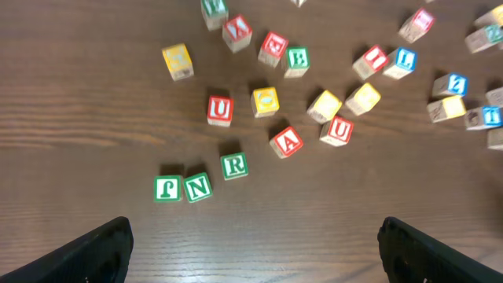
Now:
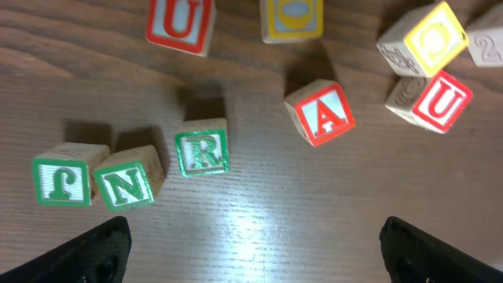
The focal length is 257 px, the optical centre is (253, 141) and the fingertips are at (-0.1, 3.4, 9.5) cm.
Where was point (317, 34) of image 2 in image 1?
[277, 108]
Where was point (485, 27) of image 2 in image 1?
[351, 97]
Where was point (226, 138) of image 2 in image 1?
[245, 157]
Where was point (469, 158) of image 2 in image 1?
[372, 162]
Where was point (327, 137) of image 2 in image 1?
[291, 152]
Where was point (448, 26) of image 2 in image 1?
[330, 99]
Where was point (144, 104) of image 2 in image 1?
[200, 152]
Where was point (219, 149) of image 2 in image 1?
[242, 163]
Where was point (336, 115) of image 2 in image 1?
[294, 140]
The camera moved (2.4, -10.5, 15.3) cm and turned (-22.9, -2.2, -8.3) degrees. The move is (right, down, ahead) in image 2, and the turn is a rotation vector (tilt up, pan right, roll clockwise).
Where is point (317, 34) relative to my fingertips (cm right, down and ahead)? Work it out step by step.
Same point in image 1: (277, 108)
Lens distortion: small
Without the rotation = (277, 108) rotated by (22.9, 2.2, 8.3) degrees = (305, -3)
Shift in y = -3 - 34 = -37 px
Pixels from centre = -3 - 141 = -144 px
Depth = (focal length × move down - pixels from centre × move ahead) / shift = (257 × (-10.5) - (-144) × 15.3) / (-37) = (-2698.5 - (-2203.2)) / (-37) = -495.3 / (-37) = 13.4 cm
Right of the camera = (x - centre x) × depth / focal length = (317 - 253) × 13.4 / 257 = 3.3 cm
Down from the camera = (y - centre y) × depth / focal length = (34 - 141) × 13.4 / 257 = -5.6 cm
From the fingertips = (right, down, depth) - fingertips = (3.3, -5.6, 13.4) - (-0.1, 3.4, 9.5) = (3.4, -9.0, 3.9) cm
If I closed now, would that point be between the fingertips? no
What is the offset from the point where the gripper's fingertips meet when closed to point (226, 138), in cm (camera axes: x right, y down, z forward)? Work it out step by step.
Same point in image 1: (245, 157)
Lens distortion: small
Without the rotation = (245, 157) rotated by (22.9, 2.2, 8.3) degrees = (260, 51)
Shift in y = 51 - 138 = -87 px
Pixels from centre = 51 - 141 = -90 px
Depth = (focal length × move down - pixels from centre × move ahead) / shift = (257 × (-10.5) - (-90) × 15.3) / (-87) = (-2698.5 - (-1377)) / (-87) = -1321.5 / (-87) = 15.2 cm
Right of the camera = (x - centre x) × depth / focal length = (226 - 253) × 15.2 / 257 = -1.6 cm
Down from the camera = (y - centre y) × depth / focal length = (138 - 141) × 15.2 / 257 = -0.2 cm
From the fingertips = (right, down, depth) - fingertips = (-1.6, -0.2, 15.2) - (-0.1, 3.4, 9.5) = (-1.5, -3.6, 5.7) cm
If I closed now, would that point be between the fingertips? no
